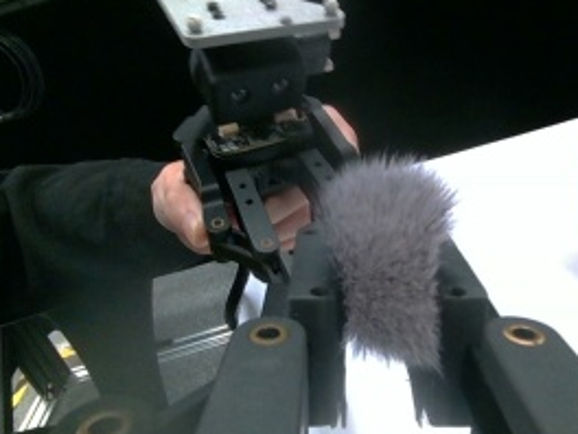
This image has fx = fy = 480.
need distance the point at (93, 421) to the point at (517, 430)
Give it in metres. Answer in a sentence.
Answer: The vector from the point at (93, 421) to the point at (517, 430) has a length of 0.051 metres.
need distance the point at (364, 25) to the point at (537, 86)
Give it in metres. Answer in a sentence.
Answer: The vector from the point at (364, 25) to the point at (537, 86) has a length of 0.352 metres.
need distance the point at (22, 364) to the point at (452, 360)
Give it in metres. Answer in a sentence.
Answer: The vector from the point at (22, 364) to the point at (452, 360) has a length of 1.790 metres.
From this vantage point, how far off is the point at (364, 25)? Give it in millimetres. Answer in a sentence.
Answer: The point at (364, 25) appears at a camera distance of 825 millimetres.
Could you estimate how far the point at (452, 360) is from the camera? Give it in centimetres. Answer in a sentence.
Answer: The point at (452, 360) lies at roughly 7.6 centimetres from the camera.
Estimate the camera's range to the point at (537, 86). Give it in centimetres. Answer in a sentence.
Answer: From where the picture was taken, the point at (537, 86) is about 86.9 centimetres away.
